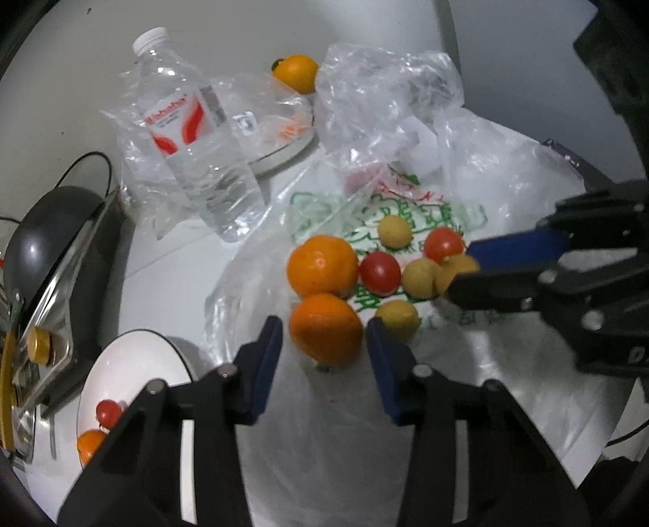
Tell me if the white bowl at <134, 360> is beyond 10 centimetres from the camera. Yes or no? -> yes
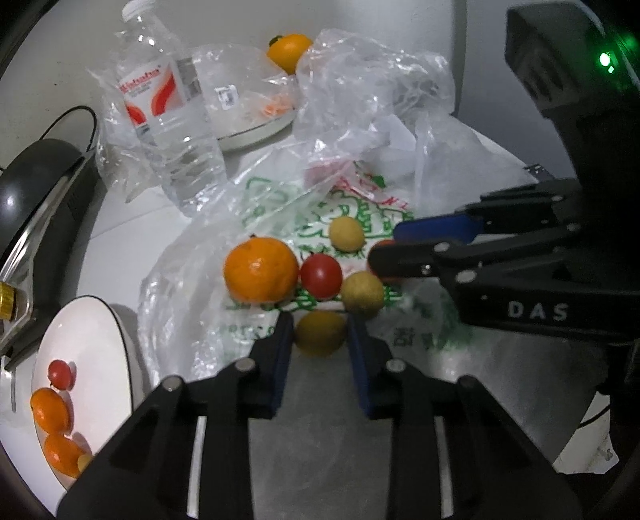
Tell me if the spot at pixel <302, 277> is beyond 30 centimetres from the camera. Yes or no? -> no
